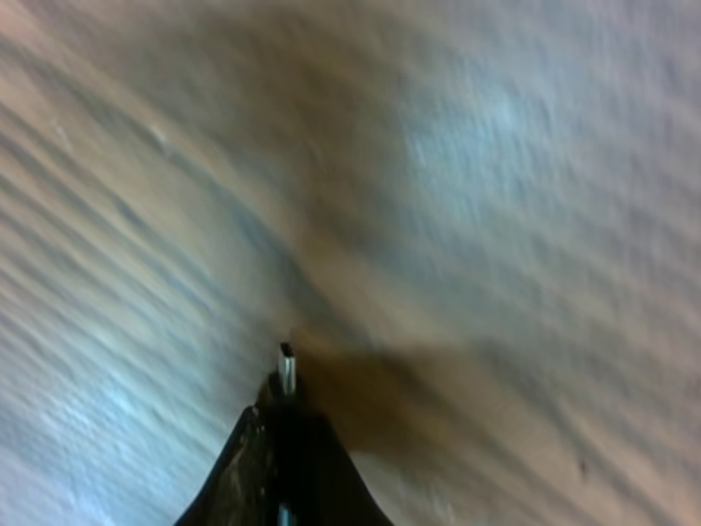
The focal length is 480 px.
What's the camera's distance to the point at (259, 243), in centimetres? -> About 9.1 centimetres.
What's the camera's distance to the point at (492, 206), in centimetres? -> About 9.2 centimetres.
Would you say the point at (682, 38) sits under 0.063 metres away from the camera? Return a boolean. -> False
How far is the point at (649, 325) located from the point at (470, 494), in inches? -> About 1.9 inches.
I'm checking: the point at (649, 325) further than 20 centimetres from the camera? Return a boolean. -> False
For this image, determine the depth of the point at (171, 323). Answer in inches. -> About 3.7 inches.
